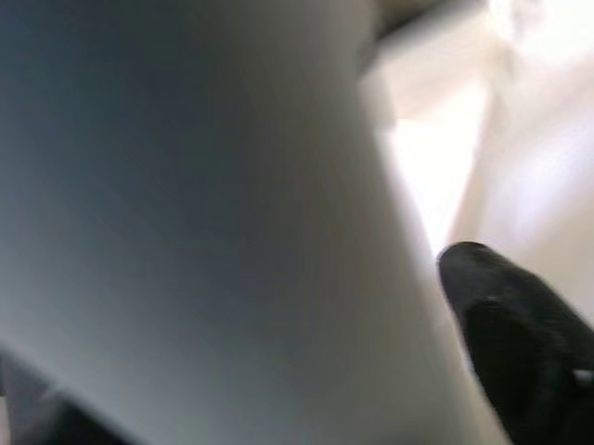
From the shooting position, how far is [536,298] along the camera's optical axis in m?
0.065

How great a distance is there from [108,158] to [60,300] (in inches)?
1.29

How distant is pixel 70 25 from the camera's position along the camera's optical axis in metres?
0.070

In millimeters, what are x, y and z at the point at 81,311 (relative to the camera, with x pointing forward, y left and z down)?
(74, 42, 18)

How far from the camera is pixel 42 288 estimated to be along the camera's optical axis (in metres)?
0.076

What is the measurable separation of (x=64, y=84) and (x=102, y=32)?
1.2 centimetres

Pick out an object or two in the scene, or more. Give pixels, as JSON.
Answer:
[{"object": "leg", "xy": [203, 232]}]

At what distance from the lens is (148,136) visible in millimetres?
69

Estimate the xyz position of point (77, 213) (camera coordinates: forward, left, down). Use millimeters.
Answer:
(68, 40, -1)

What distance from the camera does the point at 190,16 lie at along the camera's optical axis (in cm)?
8.5

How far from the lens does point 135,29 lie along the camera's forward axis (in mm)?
72

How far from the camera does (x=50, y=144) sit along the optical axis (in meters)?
0.067

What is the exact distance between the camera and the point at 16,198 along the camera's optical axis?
0.070 m

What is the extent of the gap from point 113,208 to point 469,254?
0.072 meters

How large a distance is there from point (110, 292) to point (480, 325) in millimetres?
68
